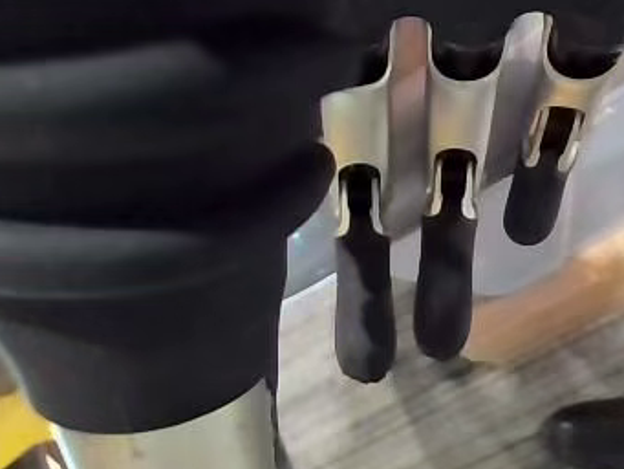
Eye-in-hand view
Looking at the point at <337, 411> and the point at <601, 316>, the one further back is the point at <337, 411>.
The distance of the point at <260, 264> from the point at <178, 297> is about 0.011 metres.
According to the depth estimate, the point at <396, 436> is 0.615 metres from the camera.
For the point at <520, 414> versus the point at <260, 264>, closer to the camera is the point at <260, 264>.
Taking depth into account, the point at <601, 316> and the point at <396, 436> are 0.264 metres apart.
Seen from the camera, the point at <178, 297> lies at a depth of 0.067 metres.
